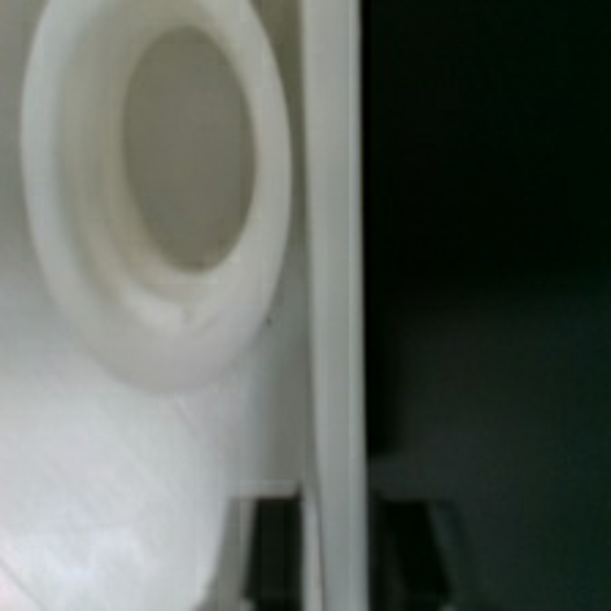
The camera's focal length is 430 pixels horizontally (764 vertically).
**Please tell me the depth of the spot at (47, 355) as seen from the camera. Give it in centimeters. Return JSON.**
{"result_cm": 8.4}

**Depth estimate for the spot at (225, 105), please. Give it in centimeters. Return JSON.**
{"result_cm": 7.6}

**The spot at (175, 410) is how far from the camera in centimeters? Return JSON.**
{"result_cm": 8.7}

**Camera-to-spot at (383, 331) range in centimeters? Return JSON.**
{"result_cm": 7.0}

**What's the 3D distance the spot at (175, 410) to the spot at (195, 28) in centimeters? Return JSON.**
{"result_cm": 4.2}

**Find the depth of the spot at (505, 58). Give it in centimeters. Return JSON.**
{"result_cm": 8.2}

